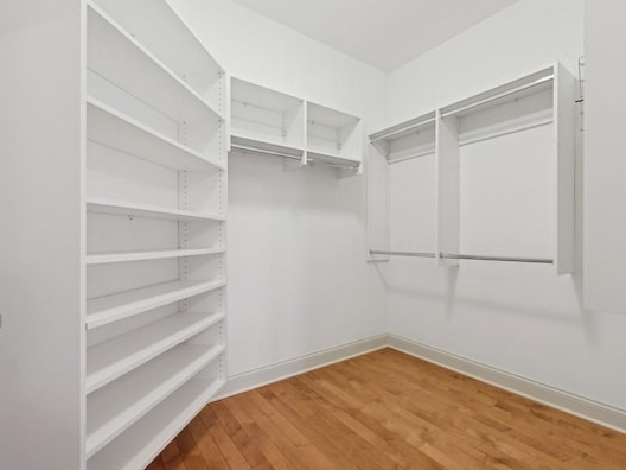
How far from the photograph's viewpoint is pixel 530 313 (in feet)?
6.68

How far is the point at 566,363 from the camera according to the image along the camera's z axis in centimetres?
187

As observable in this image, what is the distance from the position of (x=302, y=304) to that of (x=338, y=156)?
3.95 ft

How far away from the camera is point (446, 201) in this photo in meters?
2.31

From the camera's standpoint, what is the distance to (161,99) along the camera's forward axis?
1577mm

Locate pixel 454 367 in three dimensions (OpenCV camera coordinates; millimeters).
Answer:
(1135, 1060, 2429)

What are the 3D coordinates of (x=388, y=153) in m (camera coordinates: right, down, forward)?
(0.72, -0.77, 2.92)

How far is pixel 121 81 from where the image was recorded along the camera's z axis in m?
1.44

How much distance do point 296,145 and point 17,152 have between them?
1.51 metres

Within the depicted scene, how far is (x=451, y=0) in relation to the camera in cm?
212

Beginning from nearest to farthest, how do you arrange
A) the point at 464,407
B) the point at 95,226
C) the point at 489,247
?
the point at 95,226 → the point at 464,407 → the point at 489,247

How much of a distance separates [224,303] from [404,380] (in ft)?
4.76

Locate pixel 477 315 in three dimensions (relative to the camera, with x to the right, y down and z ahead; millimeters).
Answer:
(1253, 612, 2316)

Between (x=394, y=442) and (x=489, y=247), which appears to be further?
(x=489, y=247)

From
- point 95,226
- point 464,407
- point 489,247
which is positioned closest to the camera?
point 95,226

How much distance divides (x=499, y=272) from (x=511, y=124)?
1.04 metres

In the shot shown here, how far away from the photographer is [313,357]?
2.49 metres

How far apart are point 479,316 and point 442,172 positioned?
1.12 metres

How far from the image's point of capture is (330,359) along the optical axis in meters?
2.58

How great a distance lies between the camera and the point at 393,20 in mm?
2326

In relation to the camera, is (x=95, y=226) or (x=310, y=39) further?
(x=310, y=39)

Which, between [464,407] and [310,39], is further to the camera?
[310,39]

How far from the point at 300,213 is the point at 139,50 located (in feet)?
4.96
